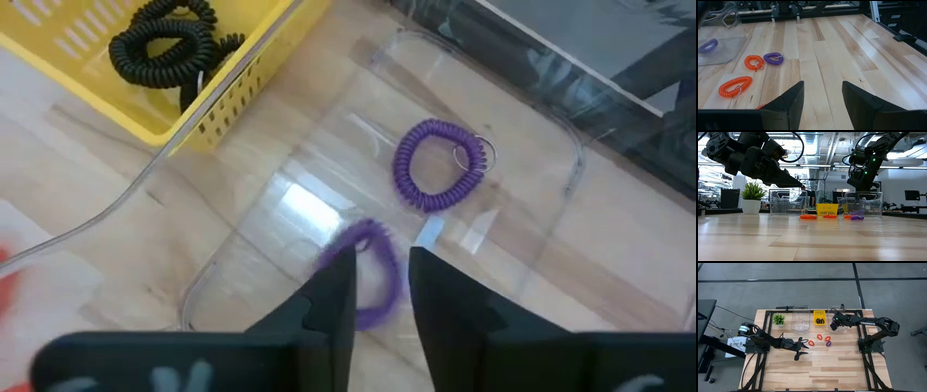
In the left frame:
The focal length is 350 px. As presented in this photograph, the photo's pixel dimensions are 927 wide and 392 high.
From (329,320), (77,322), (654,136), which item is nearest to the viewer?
(329,320)

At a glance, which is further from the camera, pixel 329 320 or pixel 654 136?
pixel 654 136

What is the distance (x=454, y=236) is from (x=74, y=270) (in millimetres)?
197

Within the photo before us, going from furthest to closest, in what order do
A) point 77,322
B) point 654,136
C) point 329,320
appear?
point 654,136 > point 77,322 > point 329,320

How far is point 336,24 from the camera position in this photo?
22.0cm

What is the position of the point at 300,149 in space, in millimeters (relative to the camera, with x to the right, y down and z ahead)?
(-28, -28, 199)

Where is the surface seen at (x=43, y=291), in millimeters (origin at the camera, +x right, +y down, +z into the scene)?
(-151, 46, 173)

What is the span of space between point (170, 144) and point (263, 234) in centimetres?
6.7

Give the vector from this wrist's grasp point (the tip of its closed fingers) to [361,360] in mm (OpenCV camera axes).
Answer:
(-5, 62, 66)

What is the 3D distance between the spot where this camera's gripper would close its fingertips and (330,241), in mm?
81

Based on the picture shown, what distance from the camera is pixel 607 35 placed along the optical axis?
192 millimetres

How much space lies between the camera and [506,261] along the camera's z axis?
0.632 ft

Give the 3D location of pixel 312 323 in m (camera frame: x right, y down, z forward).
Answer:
(-0.006, 0.021, 0.060)

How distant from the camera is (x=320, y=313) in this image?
2.53 inches

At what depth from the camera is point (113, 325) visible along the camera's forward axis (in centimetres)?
17.1

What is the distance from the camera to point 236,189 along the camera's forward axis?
191 millimetres

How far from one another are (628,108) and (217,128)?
229 millimetres

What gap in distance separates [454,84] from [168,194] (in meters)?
0.177

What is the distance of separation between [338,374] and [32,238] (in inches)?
7.66

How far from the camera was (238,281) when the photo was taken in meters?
0.179

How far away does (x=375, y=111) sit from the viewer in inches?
8.20

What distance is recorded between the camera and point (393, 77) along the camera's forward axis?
0.215 metres

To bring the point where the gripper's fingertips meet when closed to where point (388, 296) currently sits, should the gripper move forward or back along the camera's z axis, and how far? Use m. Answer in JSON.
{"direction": "forward", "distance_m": 0.069}

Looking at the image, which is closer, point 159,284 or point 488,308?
point 488,308

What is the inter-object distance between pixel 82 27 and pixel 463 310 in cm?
23.1

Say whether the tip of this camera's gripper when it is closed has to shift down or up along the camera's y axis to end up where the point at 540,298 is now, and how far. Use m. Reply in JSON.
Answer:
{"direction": "down", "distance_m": 0.036}
